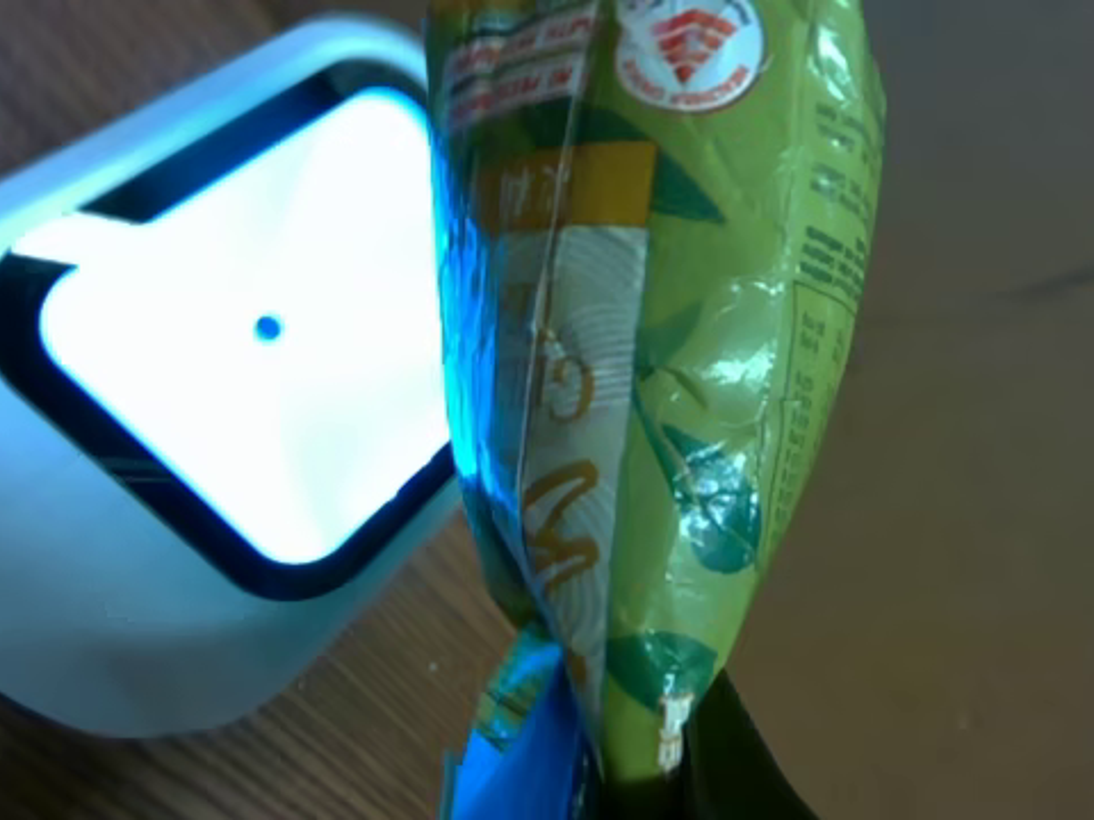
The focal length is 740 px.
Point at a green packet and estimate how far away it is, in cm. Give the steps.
Location: (657, 126)
Opposite edges: (450, 391), (835, 391)
Span in the image = 835 − 450 = 385 px
Actual span ≈ 3.9 cm
Distance from the camera = focal length × actual span / span in the image = 740 × 3.9 / 385 = 7.5 cm
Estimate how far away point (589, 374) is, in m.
0.067
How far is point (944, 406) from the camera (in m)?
0.217
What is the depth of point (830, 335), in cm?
7.3
